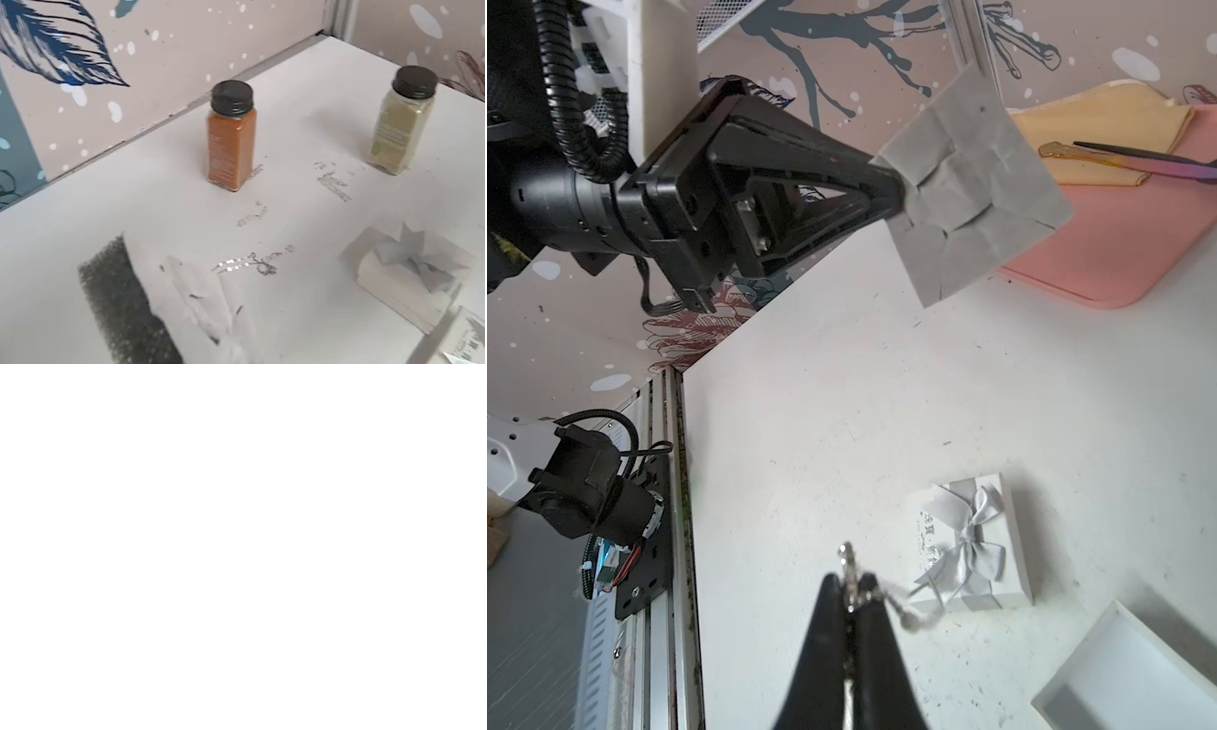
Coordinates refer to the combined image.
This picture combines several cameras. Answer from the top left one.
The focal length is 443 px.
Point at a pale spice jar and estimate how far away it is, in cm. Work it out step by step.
Pixel: (400, 122)
Endpoints: (380, 109), (424, 127)
Size in the image = √((424 - 380)² + (127 - 109)²) = 48 px
True size ≈ 4.7 cm
Distance from the camera = focal length × true size / size in the image = 443 × 4.7 / 48 = 43.4 cm
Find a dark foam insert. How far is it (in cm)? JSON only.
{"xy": [141, 341], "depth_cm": 9.0}
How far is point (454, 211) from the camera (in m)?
0.474
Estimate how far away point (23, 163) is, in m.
0.510
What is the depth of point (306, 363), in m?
0.361
